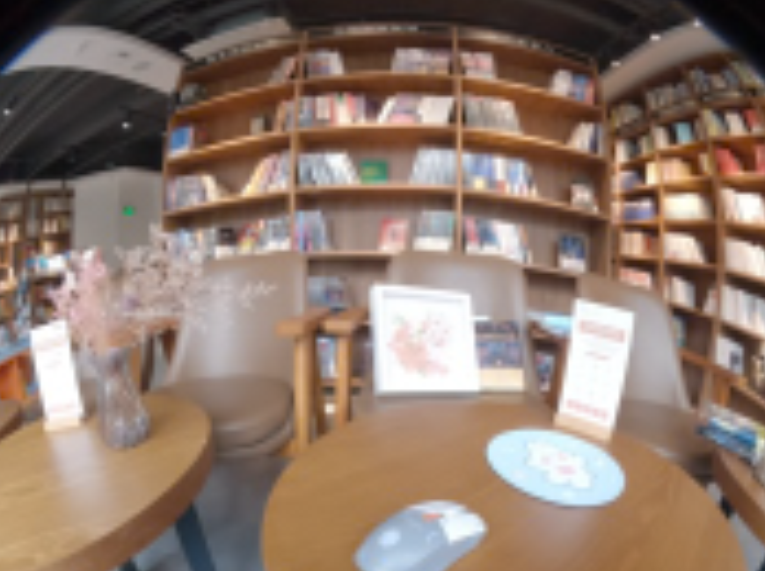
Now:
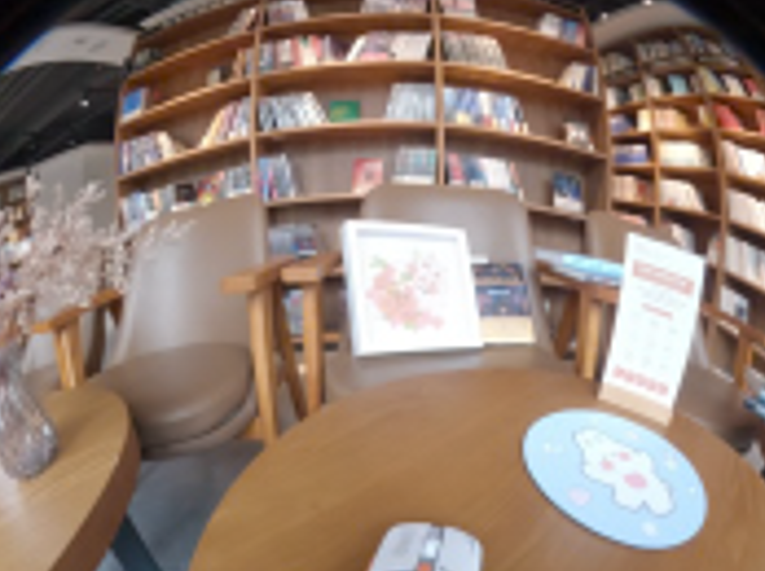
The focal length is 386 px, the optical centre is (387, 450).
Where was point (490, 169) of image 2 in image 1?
[501, 231]
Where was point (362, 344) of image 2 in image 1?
[382, 385]
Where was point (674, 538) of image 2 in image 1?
[588, 501]
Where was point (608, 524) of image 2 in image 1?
[537, 490]
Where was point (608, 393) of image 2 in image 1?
[562, 419]
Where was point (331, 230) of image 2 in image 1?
[360, 286]
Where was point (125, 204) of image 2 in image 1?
[170, 239]
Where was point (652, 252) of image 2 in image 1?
[595, 313]
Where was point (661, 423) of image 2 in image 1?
[601, 440]
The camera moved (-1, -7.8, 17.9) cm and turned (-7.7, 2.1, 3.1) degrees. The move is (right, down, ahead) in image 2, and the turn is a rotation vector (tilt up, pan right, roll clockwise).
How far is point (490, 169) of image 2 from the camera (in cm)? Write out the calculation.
Match in image 1: (501, 231)
Lens distortion: too large to triangulate
Depth by eye ≈ 137.9 cm
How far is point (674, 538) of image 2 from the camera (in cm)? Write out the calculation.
Match in image 1: (588, 501)
Lens distortion: too large to triangulate
Depth by eye ≈ 24.0 cm
